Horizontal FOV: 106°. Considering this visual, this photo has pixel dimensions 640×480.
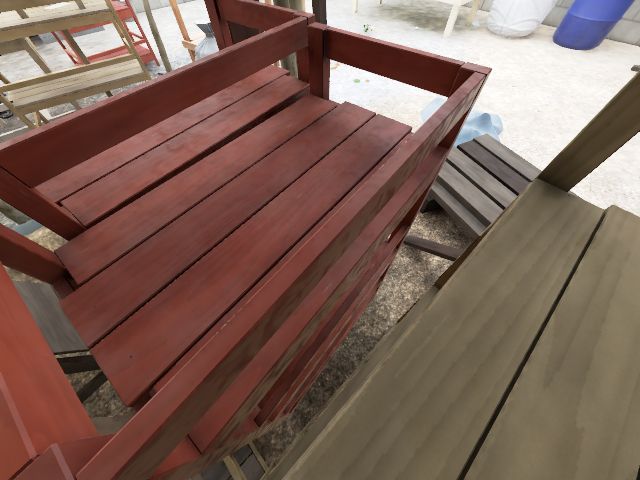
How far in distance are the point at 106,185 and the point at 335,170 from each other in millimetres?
408

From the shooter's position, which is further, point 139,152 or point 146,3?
point 146,3

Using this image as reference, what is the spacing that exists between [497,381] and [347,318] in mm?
471

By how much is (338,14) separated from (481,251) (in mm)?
4941

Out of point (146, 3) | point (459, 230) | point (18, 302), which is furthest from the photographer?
point (146, 3)

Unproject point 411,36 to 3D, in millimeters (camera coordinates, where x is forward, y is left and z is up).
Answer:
(3211, -1223, 2721)

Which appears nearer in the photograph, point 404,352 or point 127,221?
point 404,352

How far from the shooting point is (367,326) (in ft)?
3.798

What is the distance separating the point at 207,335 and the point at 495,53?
416.3 centimetres

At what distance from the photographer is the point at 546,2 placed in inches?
111.67

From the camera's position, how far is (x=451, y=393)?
0.684ft

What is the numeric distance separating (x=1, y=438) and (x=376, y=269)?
57.6cm

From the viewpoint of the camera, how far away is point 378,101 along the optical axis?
230.2 centimetres

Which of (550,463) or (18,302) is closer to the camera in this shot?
(550,463)

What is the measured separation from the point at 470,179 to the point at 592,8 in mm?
3278

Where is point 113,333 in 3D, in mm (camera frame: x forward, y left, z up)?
(287, 246, -112)

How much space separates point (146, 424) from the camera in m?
0.135

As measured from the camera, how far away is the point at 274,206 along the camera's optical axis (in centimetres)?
39.4

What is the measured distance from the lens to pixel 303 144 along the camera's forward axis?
0.484 metres

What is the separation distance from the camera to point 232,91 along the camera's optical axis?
60.6 centimetres

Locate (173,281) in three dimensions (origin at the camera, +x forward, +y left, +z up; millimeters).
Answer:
(328, 200, -57)

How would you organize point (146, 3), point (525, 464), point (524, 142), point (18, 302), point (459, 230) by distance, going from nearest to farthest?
point (525, 464) < point (18, 302) < point (459, 230) < point (146, 3) < point (524, 142)

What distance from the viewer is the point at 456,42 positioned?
3.084 metres
